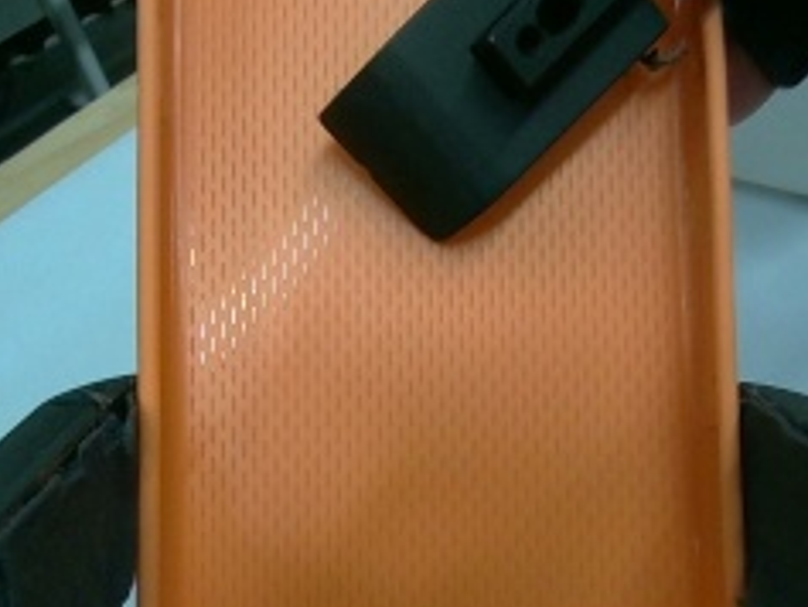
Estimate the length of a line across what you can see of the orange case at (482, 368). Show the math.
Real span ≈ 7.1 cm
Edges: (141, 368), (731, 368)
Span in pixels = 731 − 141 = 590 px
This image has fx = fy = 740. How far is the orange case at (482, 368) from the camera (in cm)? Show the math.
Distance from the camera = focal length × real span ÷ span in pixels = 740 × 7.1 ÷ 590 = 8.9 cm
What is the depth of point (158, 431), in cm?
8.9
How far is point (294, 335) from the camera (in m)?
0.096
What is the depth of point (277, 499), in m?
0.093
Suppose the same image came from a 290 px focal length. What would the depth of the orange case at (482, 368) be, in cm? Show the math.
Distance from the camera = focal length × real span ÷ span in pixels = 290 × 7.1 ÷ 590 = 3.5 cm
